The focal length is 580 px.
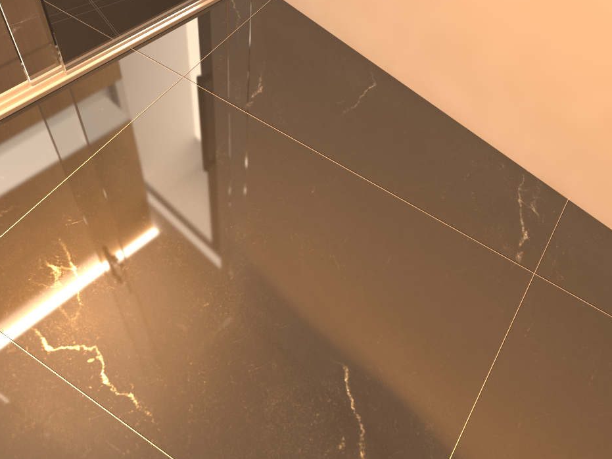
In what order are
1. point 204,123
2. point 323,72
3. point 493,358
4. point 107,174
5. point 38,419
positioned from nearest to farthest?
point 38,419
point 493,358
point 107,174
point 204,123
point 323,72

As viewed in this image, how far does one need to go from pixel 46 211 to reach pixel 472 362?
4.20ft

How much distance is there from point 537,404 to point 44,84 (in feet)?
5.91

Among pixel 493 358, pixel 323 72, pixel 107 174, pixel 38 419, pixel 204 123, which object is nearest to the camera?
pixel 38 419

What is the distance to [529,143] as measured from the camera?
1.90m

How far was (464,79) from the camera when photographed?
1930 mm

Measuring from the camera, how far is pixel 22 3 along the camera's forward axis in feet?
5.57

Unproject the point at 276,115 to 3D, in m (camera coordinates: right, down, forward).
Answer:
(-0.10, -0.39, 1.99)

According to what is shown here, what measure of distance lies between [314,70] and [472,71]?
57cm

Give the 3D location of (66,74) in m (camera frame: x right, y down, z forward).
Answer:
(-0.80, -0.52, 1.95)

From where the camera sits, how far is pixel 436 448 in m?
1.46

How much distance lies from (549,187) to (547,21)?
57 centimetres

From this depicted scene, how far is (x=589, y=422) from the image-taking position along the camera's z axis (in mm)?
1535

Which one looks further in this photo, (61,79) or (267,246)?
(61,79)

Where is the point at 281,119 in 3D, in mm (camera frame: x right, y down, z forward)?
(-83, -375, 1979)

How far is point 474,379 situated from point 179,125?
120 cm

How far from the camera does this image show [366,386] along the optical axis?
5.00 ft

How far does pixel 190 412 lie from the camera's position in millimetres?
1442

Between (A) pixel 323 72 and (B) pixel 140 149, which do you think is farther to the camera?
(A) pixel 323 72

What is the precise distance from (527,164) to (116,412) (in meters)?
1.48

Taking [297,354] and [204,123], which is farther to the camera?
[204,123]

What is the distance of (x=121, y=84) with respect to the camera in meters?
1.99

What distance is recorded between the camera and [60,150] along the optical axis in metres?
1.82
